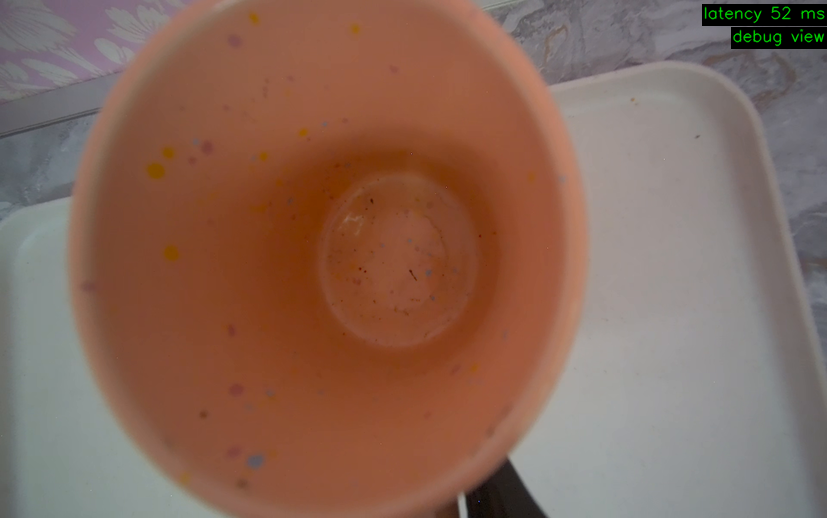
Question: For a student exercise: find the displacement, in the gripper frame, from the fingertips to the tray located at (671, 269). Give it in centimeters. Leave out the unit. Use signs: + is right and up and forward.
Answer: (11.2, 2.5, 4.6)

